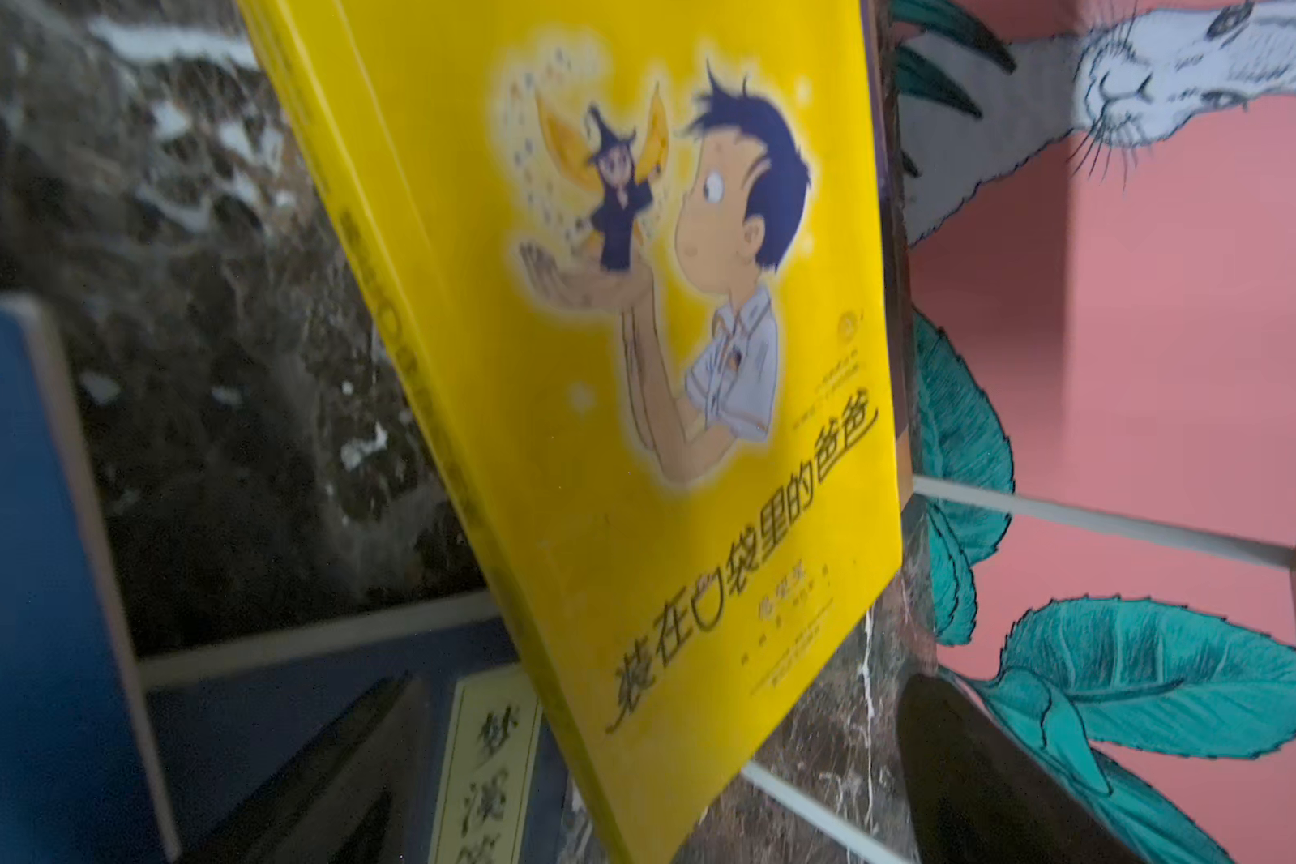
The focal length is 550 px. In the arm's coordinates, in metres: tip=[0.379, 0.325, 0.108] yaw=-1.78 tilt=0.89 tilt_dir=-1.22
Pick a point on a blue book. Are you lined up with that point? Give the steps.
Blue book: at (24, 774)
Where the gripper would land if lowered vertically: (538, 643)
Error right in the image ≈ -0.072 m
Error up in the image ≈ 0.008 m, ignoring height (the point only appears below the landing spot because of the viewpoint)
Image right, in the arm's axes = (cos(yaw), sin(yaw)) = (cos(-1.78), sin(-1.78)) = (-0.208, -0.978)
Image up, in the arm's axes = (-sin(yaw), cos(yaw)) = (0.978, -0.208)
Move = error right · image right + error up · image up = -0.072 · (-0.208, -0.978) + 0.008 · (0.978, -0.208) = (0.023, 0.069) m
Target = tip + move = (0.379, 0.325) + (0.023, 0.069) = (0.402, 0.394) m
Distance to move = √(0.023² + 0.069²) = 0.073 m
Lined up (within 0.02 m)? 0.073 ≥ 0.02, so no
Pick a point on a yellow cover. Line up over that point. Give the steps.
Yellow cover: at (575, 82)
Where the gripper would land if lowered vertically: (538, 643)
Error right in the image ≈ 0.003 m
Error up in the image ≈ 0.108 m
Image right, in the arm's axes = (cos(yaw), sin(yaw)) = (cos(-1.78), sin(-1.78)) = (-0.208, -0.978)
Image up, in the arm's axes = (-sin(yaw), cos(yaw)) = (0.978, -0.208)
Move = error right · image right + error up · image up = 0.003 · (-0.208, -0.978) + 0.108 · (0.978, -0.208) = (0.105, -0.025) m
Target = tip + move = (0.379, 0.325) + (0.105, -0.025) = (0.484, 0.300) m
Distance to move = √(0.105² + (-0.025)²) = 0.108 m
Lined up before moving (within 0.02 m)? 0.108 ≥ 0.02, so no
